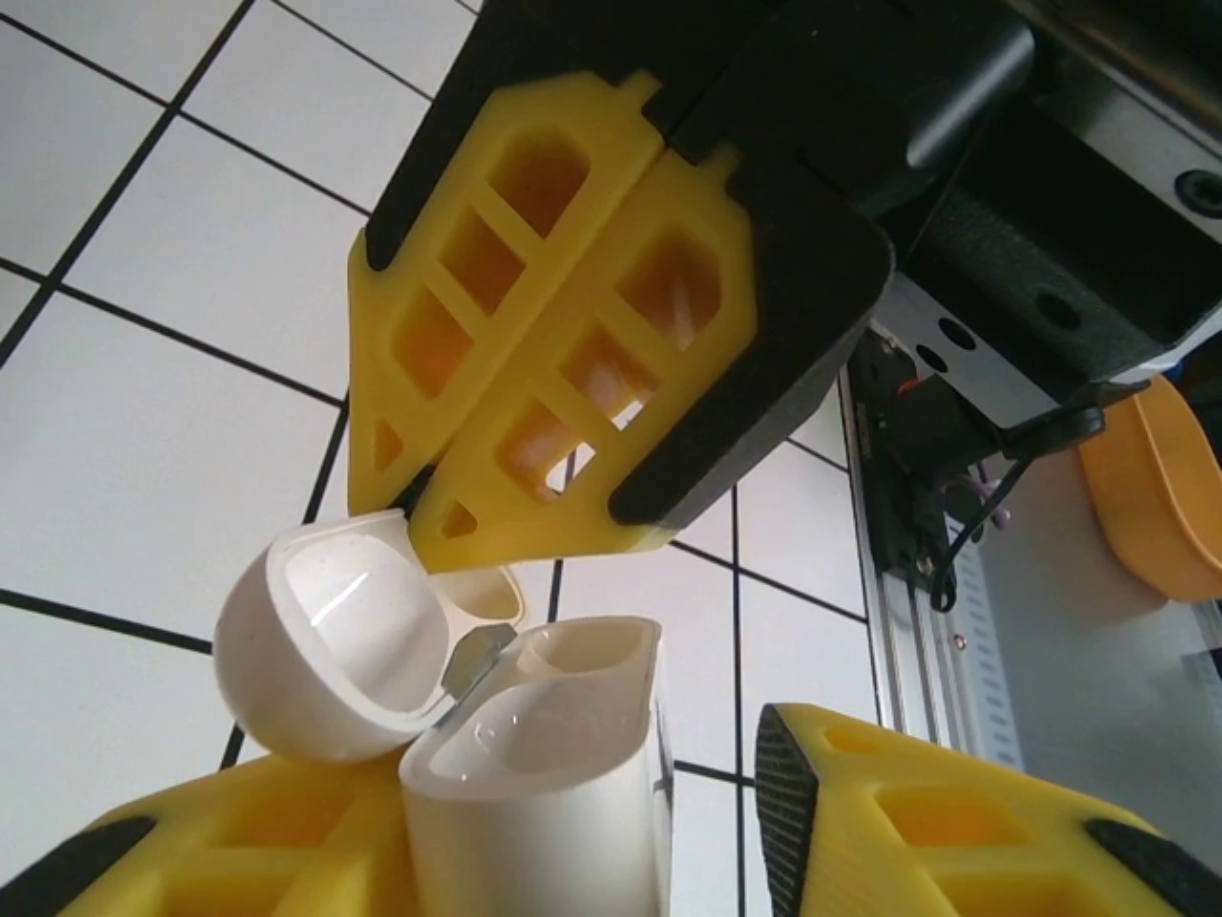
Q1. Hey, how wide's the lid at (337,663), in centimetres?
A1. 2.3 centimetres

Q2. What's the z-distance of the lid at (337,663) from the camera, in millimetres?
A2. 63 millimetres

